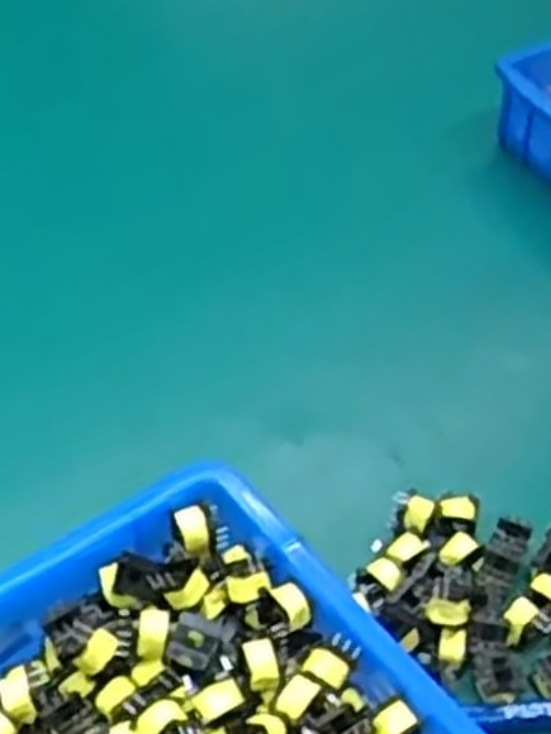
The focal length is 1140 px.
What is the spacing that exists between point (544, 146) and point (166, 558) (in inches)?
15.20

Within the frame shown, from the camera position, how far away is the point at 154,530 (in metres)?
0.500

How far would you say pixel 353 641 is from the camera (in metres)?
0.454

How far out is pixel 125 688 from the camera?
464 mm

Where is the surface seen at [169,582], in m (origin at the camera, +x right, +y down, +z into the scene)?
(-0.045, 0.091, 0.478)

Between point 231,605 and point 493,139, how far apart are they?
420 millimetres

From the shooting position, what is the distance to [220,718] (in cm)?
44.2

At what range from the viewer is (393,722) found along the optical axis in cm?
43.0

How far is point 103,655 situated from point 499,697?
17.2 centimetres

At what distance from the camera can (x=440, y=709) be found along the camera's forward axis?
0.429 m

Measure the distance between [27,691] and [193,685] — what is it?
0.067 meters

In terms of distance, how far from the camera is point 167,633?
0.458 m

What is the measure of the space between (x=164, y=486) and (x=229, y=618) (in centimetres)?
6.5

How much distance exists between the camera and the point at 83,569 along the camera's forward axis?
0.491 m

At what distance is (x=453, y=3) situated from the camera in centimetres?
100.3

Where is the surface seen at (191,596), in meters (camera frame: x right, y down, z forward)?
(-0.036, 0.098, 0.485)

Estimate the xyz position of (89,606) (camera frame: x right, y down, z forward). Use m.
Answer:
(-0.079, 0.103, 0.487)
